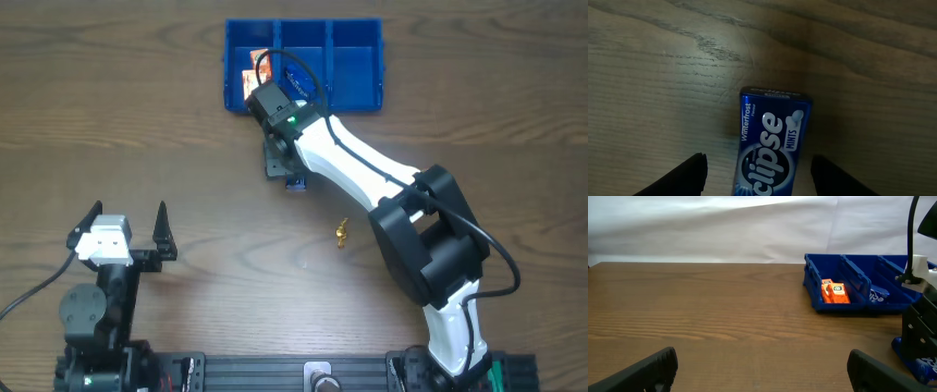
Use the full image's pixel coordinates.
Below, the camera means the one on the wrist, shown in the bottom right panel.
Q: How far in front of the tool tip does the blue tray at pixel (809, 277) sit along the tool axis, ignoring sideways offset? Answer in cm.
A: 32.7
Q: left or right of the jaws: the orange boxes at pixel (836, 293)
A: right
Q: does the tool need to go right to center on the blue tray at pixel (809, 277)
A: yes
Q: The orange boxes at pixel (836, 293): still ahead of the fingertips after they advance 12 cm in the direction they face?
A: yes
